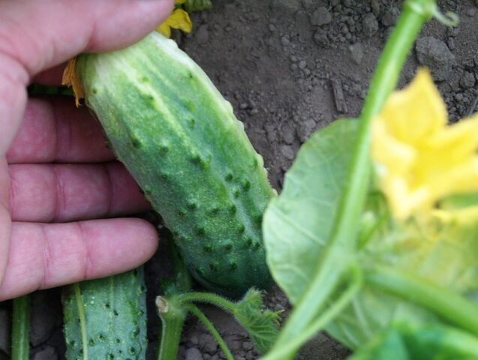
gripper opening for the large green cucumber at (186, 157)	1.8 inches
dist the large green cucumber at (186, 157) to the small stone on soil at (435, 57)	5.5 inches
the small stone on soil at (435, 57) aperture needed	0.5 inches
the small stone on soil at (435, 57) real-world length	0.8 inches
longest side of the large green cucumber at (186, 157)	4.1 inches
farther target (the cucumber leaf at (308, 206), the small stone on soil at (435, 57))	the small stone on soil
